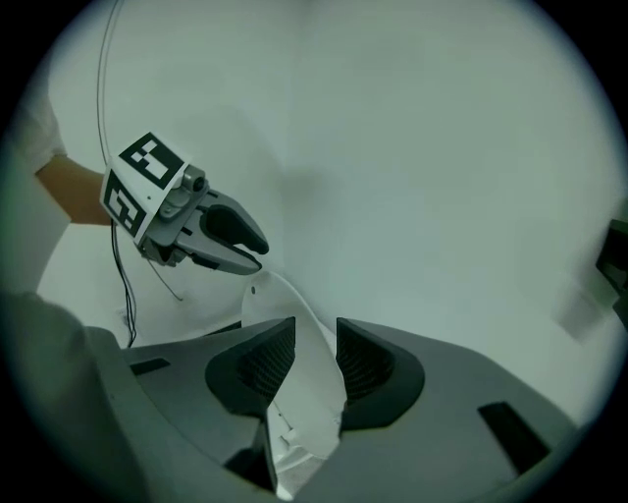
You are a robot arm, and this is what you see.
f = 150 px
Which lies at a shorter distance from the camera: pixel 404,274 or pixel 183,315?
=> pixel 404,274
Which lies at a shorter distance from the camera: pixel 252,185 or pixel 320,113?
=> pixel 320,113
Which lies at a shorter distance from the camera: pixel 299,228 or pixel 350,166?
=> pixel 350,166
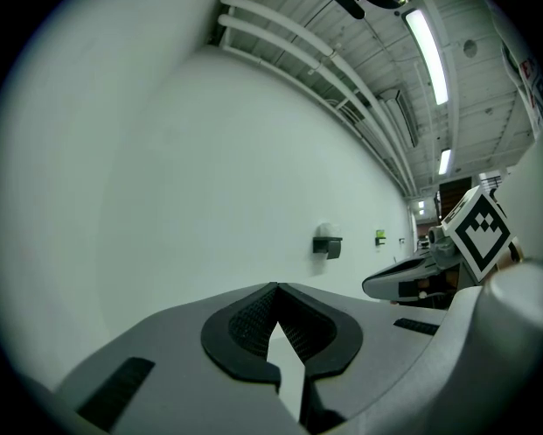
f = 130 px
Which lies at a shorter distance from the camera: pixel 391,255 or pixel 211,277?
=> pixel 211,277
Which lies at a shorter distance from the camera: pixel 215,201 or pixel 307,188?
=> pixel 215,201
Which lies at a shorter distance from the camera: pixel 309,267 or pixel 369,131?
=> pixel 309,267
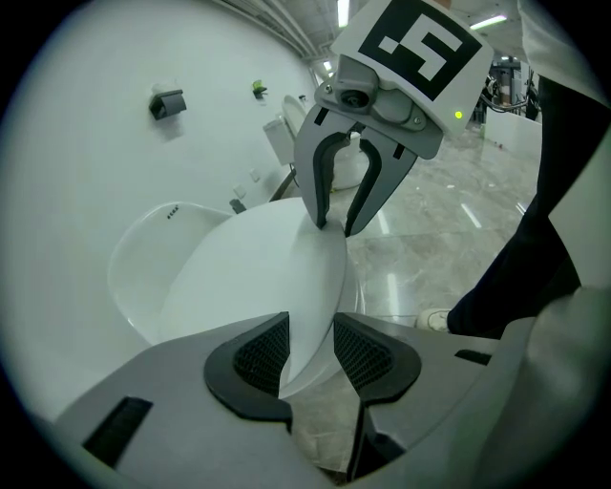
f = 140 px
Which lies at a shorter distance from the camera: pixel 357,117 or pixel 416,259?
=> pixel 357,117
Which lies at a shorter distance from the camera: pixel 236,152 or pixel 186,261?
=> pixel 186,261
Which lies at a shorter distance from the camera: pixel 361,349 or pixel 349,122?
=> pixel 361,349
